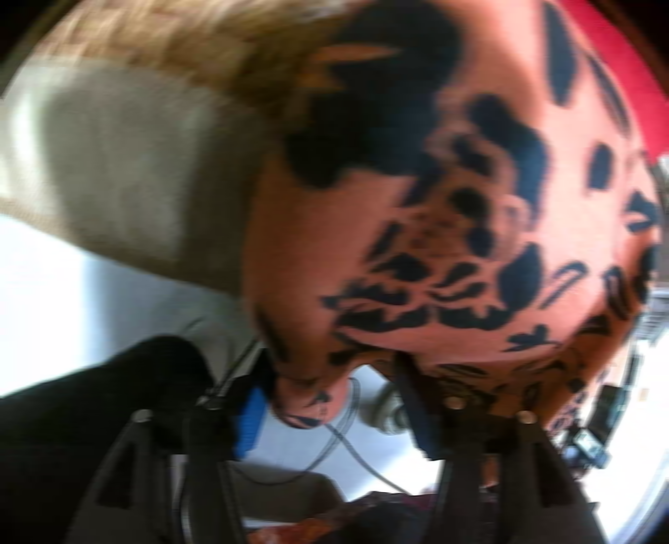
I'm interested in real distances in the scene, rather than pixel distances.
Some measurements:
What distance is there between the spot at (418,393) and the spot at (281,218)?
Estimated: 6.9 cm.
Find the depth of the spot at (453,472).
It's about 4.7 cm away.
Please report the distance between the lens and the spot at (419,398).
7.6 cm.
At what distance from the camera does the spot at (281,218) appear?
It's roughly 6.1 cm from the lens.
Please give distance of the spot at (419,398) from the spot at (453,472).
About 3.1 cm, straight-line.
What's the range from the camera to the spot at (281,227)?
Around 6.1 cm.
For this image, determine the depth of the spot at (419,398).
7.6 cm, roughly.
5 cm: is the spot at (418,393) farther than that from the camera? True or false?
true
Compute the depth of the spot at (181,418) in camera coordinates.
It's about 6.3 cm away.
